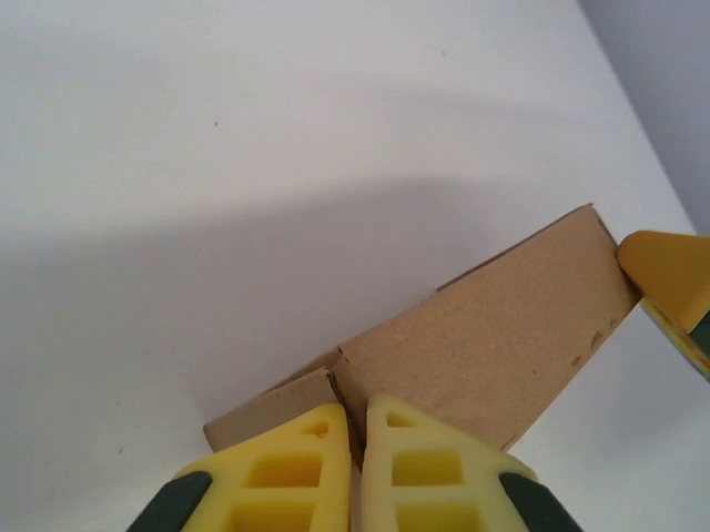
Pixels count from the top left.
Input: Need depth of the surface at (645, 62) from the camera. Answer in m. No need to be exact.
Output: 0.56 meters
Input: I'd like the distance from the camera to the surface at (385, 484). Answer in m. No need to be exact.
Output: 0.06 meters
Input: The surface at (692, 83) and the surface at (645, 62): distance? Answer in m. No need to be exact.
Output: 0.06 meters
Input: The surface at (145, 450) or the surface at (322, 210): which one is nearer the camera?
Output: The surface at (145, 450)
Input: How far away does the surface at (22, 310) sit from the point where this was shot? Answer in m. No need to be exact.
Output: 0.14 meters
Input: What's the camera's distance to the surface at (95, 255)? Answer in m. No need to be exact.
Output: 0.16 meters
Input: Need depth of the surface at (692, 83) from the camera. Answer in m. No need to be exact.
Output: 0.53 meters
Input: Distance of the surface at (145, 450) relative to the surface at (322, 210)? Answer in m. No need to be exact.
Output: 0.13 meters
